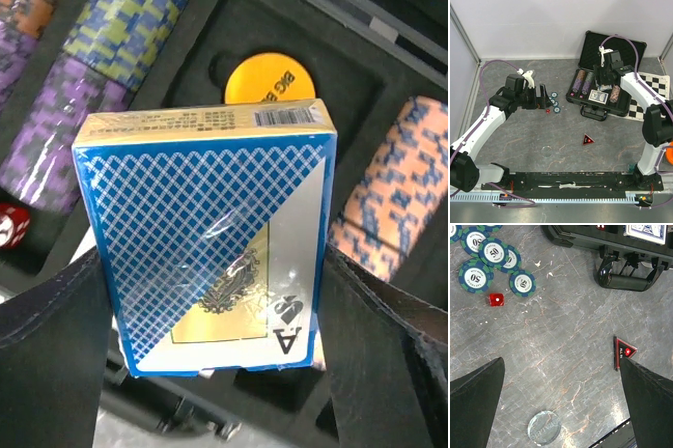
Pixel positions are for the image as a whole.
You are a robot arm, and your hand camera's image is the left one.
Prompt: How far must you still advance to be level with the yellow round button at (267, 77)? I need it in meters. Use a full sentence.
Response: In the pointing direction, the distance still to close between the jaws and the yellow round button at (267, 77) is 0.110 meters.

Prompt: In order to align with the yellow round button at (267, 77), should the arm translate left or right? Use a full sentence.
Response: To center on the yellow round button at (267, 77), the arm must translate right.

